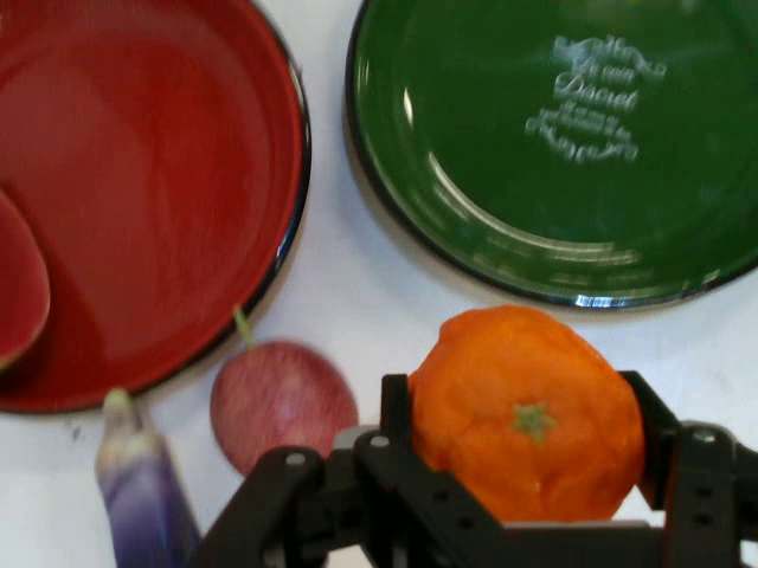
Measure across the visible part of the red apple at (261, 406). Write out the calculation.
Physical size ≈ 5.9 cm
Opposite edges: (210, 420), (348, 384)
Size in pixels = √((348 − 210)² + (420 − 384)²) = 143 px
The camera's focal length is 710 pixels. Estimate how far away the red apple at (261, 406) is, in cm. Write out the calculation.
Depth = focal length × physical size ÷ size in pixels = 710 × 5.9 ÷ 143 = 29.3 cm
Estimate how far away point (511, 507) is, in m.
0.146
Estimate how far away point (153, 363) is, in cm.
33.1
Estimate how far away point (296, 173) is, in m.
0.330
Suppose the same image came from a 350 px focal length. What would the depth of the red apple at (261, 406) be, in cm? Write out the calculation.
Depth = focal length × physical size ÷ size in pixels = 350 × 5.9 ÷ 143 = 14.4 cm
